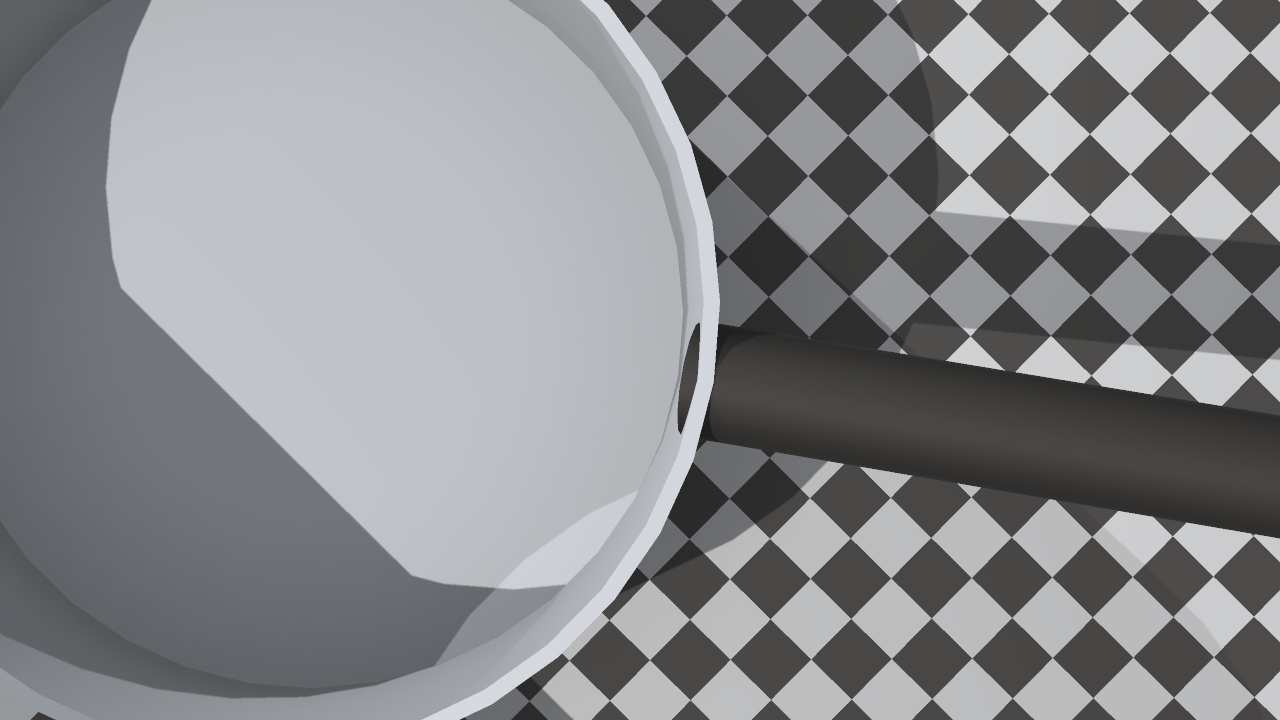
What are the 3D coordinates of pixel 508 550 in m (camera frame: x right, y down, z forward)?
(-0.028, 0.041, 0.669)

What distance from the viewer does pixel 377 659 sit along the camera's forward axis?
2.194 ft

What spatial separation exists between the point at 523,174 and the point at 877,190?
0.076 meters

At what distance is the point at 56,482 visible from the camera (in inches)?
26.33

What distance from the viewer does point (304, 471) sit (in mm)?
669

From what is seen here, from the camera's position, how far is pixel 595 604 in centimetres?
57.8

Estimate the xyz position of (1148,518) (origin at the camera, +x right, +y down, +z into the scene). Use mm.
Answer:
(109, 34, 673)

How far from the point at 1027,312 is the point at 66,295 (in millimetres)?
205

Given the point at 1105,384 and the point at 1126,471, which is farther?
the point at 1105,384

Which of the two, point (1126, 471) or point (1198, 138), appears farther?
point (1198, 138)

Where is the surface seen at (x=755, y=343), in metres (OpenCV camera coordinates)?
(0.021, -0.003, 0.581)

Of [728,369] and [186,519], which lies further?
[186,519]

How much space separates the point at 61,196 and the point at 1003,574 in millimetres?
217

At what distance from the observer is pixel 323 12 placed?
26.35 inches

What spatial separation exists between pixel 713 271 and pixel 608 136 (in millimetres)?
98

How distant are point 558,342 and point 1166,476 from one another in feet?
0.512

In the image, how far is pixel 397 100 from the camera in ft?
2.196

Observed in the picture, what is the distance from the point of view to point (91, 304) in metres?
0.669

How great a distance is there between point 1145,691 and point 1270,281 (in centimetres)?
9.2

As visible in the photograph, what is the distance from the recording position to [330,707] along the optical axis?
0.633 metres

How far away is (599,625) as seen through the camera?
0.673 meters
